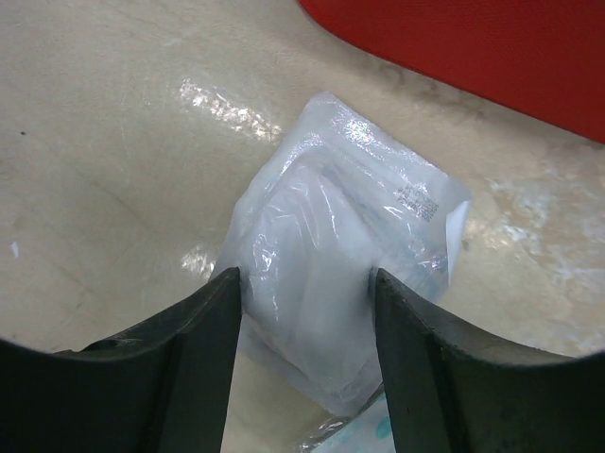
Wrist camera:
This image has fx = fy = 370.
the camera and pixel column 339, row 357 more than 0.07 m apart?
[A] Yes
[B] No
[A] Yes
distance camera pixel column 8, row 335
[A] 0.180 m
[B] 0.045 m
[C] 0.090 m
[A] 0.180 m
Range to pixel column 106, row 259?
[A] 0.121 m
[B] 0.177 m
[B] 0.177 m
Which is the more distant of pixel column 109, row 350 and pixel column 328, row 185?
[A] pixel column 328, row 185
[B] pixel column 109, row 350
[A] pixel column 328, row 185
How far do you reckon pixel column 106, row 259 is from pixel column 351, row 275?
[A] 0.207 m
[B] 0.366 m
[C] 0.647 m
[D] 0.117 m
[D] 0.117 m
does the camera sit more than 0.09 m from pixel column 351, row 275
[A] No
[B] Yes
[B] Yes
